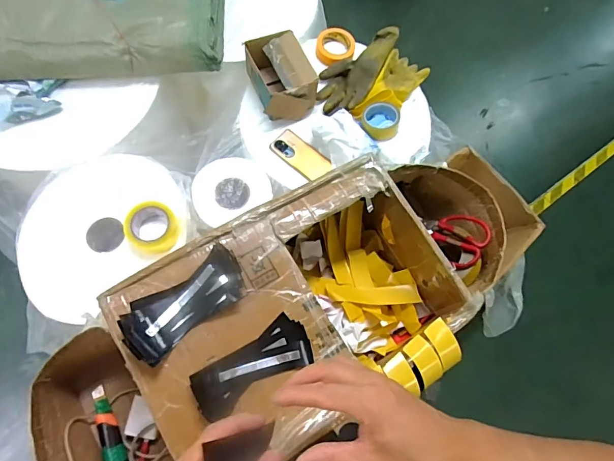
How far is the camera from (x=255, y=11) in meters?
1.215

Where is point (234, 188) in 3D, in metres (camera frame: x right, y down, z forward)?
(-0.174, -0.102, 0.973)

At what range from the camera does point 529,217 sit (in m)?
1.230

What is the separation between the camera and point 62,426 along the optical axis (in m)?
0.570

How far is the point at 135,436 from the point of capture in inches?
24.51

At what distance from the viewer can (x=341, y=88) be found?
1.075 meters

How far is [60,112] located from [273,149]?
53.5 cm

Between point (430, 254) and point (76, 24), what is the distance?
3.299 feet

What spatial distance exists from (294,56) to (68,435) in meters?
0.886

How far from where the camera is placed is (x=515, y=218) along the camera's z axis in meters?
1.259

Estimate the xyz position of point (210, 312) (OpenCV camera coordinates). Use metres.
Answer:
(-0.131, 0.111, 0.549)

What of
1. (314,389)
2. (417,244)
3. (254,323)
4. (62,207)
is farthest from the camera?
(62,207)

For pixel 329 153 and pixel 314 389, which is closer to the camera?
pixel 314 389

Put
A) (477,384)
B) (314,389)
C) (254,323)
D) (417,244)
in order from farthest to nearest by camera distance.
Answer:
(477,384), (417,244), (254,323), (314,389)

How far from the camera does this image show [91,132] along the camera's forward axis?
1002 mm

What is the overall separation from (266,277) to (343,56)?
77.2 cm

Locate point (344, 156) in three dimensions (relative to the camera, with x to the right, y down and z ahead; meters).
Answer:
(0.091, -0.179, 0.979)

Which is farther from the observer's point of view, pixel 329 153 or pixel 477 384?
pixel 477 384

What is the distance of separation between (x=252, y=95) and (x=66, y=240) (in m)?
0.568

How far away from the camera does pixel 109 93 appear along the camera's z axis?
102.7cm

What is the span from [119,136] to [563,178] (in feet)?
5.372

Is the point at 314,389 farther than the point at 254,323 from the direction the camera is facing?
No

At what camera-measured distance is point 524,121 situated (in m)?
1.704
